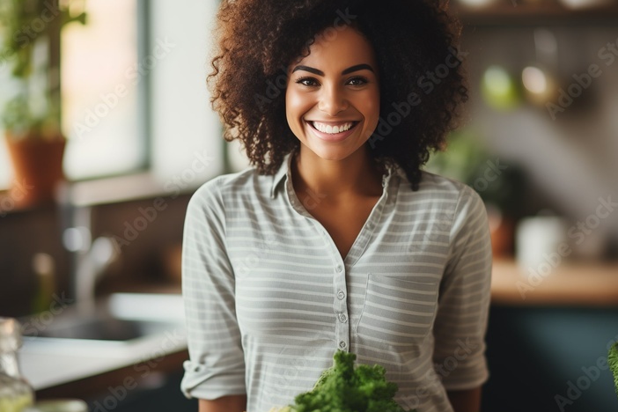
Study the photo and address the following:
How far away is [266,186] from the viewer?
5.72 ft

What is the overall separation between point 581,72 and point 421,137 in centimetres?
259

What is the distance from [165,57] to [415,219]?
7.61 feet

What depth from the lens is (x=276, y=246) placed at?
1663 millimetres

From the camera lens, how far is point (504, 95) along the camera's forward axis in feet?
13.7

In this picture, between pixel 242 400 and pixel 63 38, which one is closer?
pixel 242 400

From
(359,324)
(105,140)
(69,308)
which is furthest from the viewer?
(105,140)

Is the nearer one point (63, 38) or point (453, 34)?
point (453, 34)

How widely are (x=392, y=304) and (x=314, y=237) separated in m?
0.17

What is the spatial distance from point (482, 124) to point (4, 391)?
343 centimetres

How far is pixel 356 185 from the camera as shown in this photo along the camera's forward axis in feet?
5.76

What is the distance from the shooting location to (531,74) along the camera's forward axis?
165 inches

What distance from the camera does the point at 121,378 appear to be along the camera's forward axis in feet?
7.85

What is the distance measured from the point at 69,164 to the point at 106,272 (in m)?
0.40

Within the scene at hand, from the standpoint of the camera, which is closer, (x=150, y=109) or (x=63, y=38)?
(x=63, y=38)

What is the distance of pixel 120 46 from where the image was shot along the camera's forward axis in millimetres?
3604

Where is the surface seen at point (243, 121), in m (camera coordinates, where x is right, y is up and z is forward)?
(-0.12, 0.15, 1.82)

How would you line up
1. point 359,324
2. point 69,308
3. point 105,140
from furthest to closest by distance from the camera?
point 105,140 > point 69,308 > point 359,324

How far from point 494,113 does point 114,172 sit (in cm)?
169

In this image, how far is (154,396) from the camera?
259 cm

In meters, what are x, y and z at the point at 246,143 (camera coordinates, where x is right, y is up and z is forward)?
(-0.11, 0.12, 1.82)

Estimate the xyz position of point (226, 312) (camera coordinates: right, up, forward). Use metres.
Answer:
(-0.14, -0.18, 1.69)

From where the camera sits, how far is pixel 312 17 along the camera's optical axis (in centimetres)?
165
